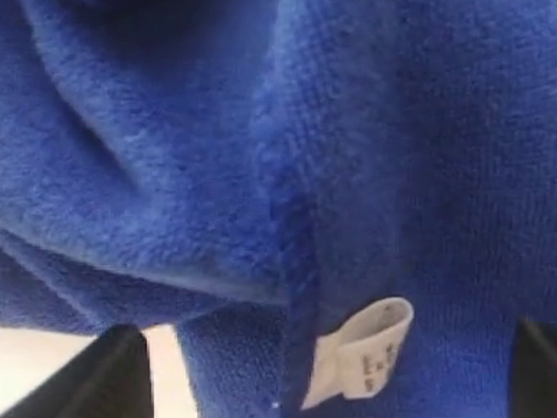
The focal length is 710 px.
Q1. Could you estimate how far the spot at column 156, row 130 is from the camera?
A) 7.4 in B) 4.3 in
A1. B)

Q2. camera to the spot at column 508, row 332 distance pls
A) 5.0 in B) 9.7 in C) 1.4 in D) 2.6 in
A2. A)

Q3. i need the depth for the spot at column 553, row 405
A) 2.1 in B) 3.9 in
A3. B)

